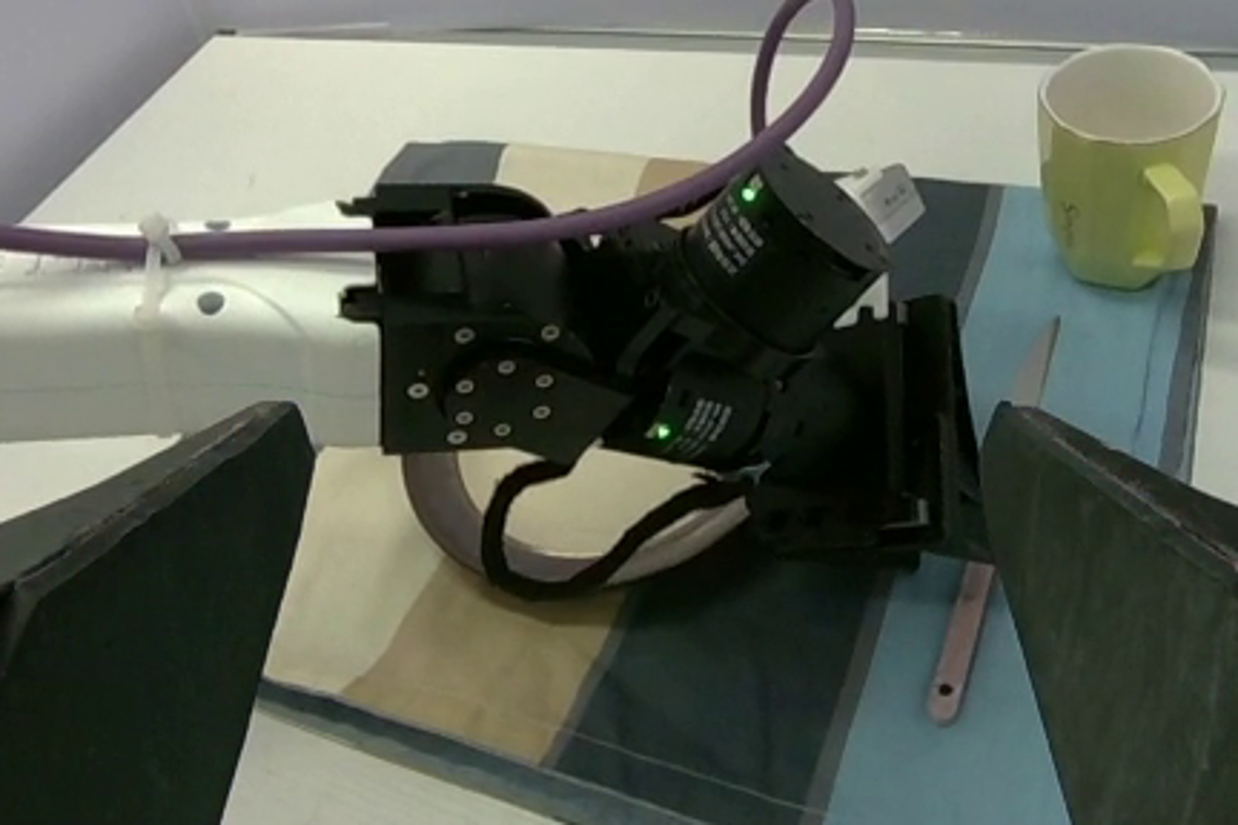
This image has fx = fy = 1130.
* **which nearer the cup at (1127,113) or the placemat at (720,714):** the placemat
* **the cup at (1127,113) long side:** 4.9 in
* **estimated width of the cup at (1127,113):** 3.0 in
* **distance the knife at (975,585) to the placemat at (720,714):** 4.9 in
